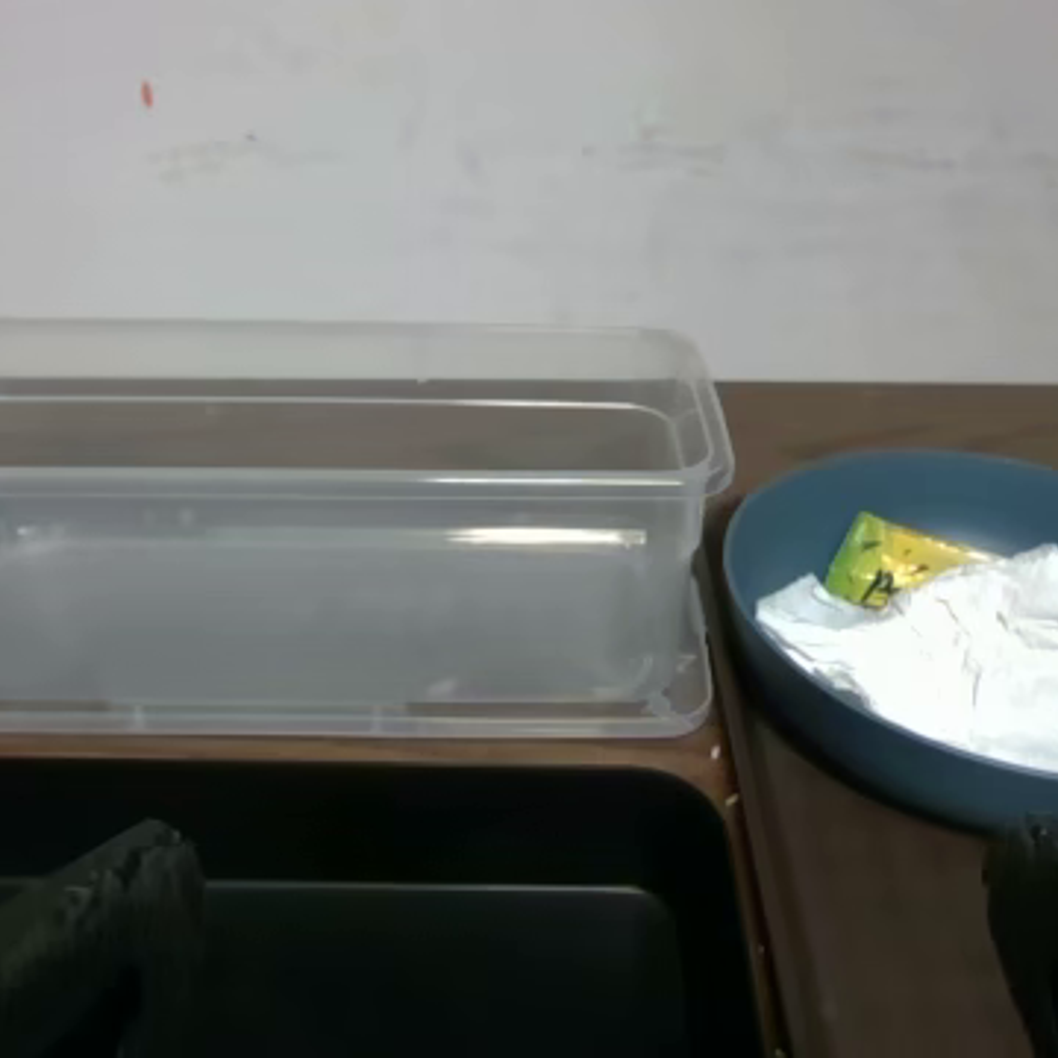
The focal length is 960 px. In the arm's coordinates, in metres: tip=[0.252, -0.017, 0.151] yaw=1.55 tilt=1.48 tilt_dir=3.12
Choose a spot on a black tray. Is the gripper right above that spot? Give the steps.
Black tray: pixel (474, 912)
Going straight down, the gripper lands: below the image
Gap right in the image ≈ -0.023 m
Gap up in the image ≈ 0.116 m
Image right, in the arm's axes = (cos(yaw), sin(yaw)) = (cos(1.55), sin(1.55)) = (0.021, 1.000)
Image up, in the arm's axes = (-sin(yaw), cos(yaw)) = (-1.000, 0.021)
Move = gap right × image right + gap up × image up = -0.023 × (0.021, 1.000) + 0.116 × (-1.000, 0.021) = (-0.116, -0.021) m
Target = tip + move = (0.252, -0.017) + (-0.116, -0.021) = (0.136, -0.038) m
Length of the move = √((-0.116)² + (-0.021)²) = 0.118 m
Lined up (within 0.02 m)? 0.118 ≥ 0.02, so no
